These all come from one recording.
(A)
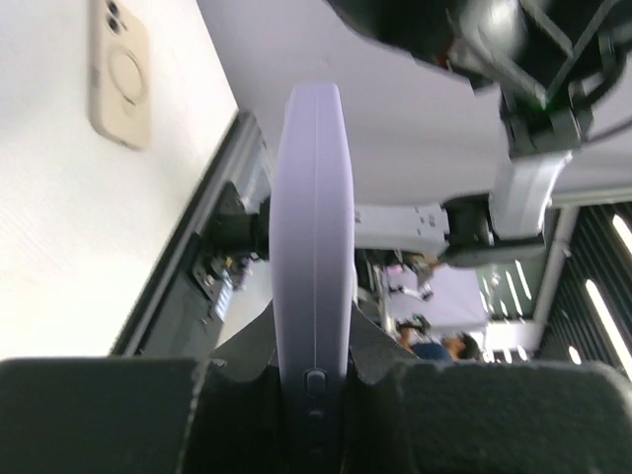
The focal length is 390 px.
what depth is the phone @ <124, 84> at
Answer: 0.402 meters
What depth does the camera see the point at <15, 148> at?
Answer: 0.290 meters
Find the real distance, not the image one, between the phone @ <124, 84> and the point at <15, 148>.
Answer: 0.148 meters
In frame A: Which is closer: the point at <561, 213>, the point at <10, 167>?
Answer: the point at <10, 167>
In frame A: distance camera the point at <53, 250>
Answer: 0.315 meters
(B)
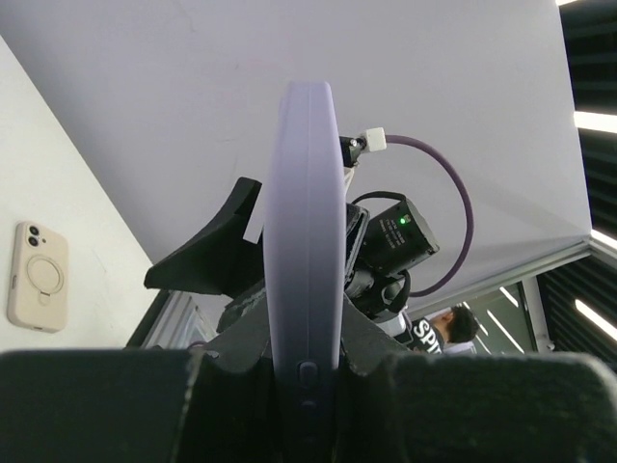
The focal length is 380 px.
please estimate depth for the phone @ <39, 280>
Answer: 0.493 meters
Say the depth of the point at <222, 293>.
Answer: 0.316 meters
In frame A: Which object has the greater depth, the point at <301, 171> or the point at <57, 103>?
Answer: the point at <57, 103>
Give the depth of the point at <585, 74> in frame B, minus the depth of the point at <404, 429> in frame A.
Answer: 2.173 meters
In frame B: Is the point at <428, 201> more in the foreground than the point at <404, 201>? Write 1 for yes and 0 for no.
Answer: 0
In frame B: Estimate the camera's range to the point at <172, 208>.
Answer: 0.806 meters
